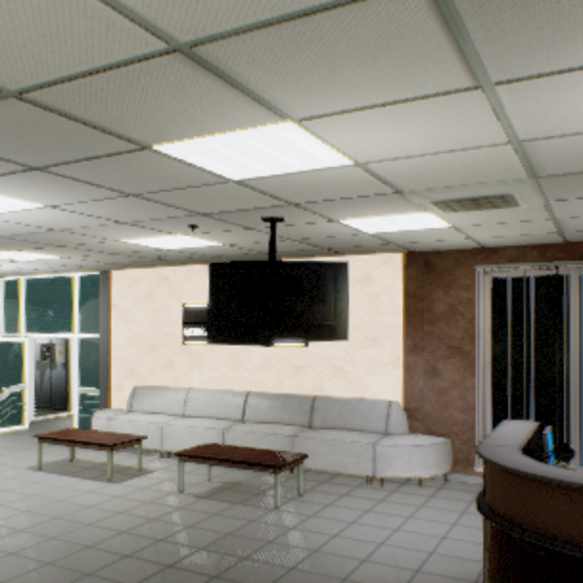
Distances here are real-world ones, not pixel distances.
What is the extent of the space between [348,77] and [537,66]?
0.80 meters

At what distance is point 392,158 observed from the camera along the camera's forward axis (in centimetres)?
414

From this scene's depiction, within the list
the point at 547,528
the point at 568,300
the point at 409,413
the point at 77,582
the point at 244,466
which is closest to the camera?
the point at 547,528

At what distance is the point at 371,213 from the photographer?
6.11 m

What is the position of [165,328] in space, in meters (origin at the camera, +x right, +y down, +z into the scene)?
(-2.33, 0.72, 11.16)

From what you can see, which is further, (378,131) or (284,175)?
(284,175)

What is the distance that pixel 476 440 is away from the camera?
8601 mm

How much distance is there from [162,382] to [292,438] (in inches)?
131

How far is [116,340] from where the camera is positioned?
11.7 m

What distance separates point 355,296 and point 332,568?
4.82 m

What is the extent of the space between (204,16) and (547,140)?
7.92 feet

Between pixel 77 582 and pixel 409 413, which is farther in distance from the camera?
pixel 409 413

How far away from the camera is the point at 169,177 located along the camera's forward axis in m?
4.57

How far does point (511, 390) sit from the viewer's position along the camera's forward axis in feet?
28.4

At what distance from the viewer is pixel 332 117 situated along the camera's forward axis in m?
3.34

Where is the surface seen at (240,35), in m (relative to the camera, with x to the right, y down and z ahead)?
(-0.20, -0.97, 2.40)

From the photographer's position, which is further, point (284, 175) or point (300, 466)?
point (300, 466)

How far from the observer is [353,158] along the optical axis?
413 cm

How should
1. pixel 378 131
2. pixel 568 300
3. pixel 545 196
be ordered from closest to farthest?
pixel 378 131
pixel 545 196
pixel 568 300

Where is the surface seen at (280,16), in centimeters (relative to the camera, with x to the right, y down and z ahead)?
(-5, -99, 229)

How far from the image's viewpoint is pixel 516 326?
8.67 m

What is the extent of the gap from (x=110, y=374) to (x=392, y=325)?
18.7 feet

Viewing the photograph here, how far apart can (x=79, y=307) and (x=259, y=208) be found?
303 inches
